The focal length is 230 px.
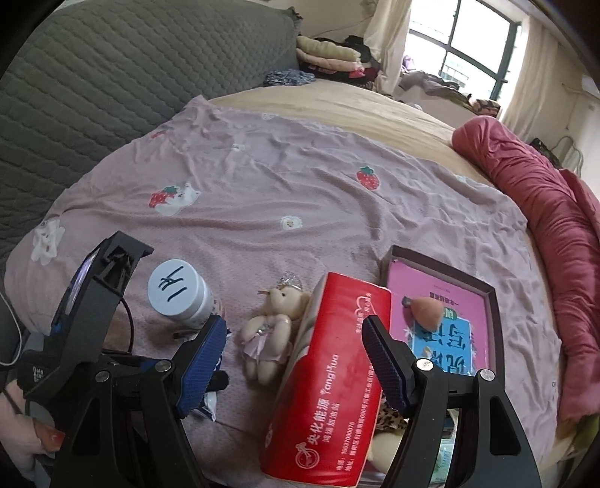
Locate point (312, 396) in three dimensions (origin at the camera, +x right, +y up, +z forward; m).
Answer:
(0.011, -0.097, 0.139)

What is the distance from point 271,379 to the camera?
19.1 centimetres

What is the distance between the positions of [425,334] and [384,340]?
22.9 centimetres

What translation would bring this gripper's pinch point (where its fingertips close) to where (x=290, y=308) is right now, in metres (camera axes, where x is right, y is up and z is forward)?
(-0.007, -0.015, 0.098)

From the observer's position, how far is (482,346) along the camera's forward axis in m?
0.25

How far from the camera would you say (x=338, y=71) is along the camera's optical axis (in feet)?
4.41

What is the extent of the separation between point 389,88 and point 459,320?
8.002ft

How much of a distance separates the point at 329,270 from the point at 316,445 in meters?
0.23

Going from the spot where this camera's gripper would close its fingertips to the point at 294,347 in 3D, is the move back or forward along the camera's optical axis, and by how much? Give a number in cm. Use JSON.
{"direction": "forward", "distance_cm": 5.2}

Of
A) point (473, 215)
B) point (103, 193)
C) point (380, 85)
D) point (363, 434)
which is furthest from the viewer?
point (380, 85)

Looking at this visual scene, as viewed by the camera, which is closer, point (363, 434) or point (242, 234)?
point (363, 434)

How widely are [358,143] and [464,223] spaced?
0.34 meters

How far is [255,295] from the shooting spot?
0.911 feet

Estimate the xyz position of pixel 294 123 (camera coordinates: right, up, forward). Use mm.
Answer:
(-5, 373, 574)

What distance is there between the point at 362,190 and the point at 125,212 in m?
0.44

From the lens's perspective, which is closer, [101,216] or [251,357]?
[251,357]

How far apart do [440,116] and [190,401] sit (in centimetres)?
309.9

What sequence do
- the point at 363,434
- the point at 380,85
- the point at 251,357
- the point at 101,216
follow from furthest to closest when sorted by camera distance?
1. the point at 380,85
2. the point at 101,216
3. the point at 251,357
4. the point at 363,434

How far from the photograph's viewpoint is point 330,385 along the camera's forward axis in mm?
145

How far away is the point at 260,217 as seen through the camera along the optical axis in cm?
35.5

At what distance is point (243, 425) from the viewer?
18.2 centimetres

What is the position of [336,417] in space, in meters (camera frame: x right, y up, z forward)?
(0.028, -0.112, 0.130)

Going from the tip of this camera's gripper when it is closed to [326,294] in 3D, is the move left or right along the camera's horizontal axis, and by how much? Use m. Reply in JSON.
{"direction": "right", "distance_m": 0.024}

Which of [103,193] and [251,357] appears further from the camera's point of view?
[103,193]

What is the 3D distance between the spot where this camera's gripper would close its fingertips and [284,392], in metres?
0.07

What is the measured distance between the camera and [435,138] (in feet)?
2.79

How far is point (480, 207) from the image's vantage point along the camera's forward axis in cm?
49.8
